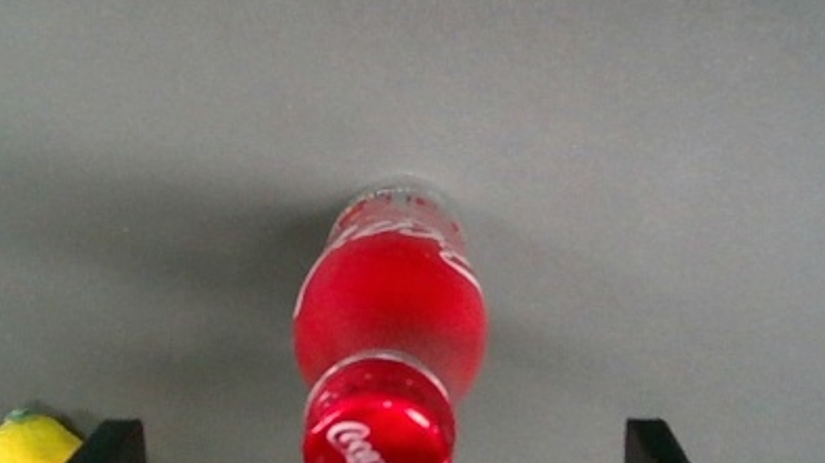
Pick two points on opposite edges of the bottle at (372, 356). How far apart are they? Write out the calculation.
Real size ≈ 4.3 cm
Endpoints: (297, 356), (483, 356)
Size in pixels = 483 − 297 = 186 px
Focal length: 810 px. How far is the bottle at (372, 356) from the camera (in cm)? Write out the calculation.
Depth = focal length × real size / size in pixels = 810 × 4.3 / 186 = 18.7 cm
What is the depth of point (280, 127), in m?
0.311
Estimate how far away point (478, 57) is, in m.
0.311
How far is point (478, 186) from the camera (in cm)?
31.5
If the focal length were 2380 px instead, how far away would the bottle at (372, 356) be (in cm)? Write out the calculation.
Depth = focal length × real size / size in pixels = 2380 × 4.3 / 186 = 55.0 cm
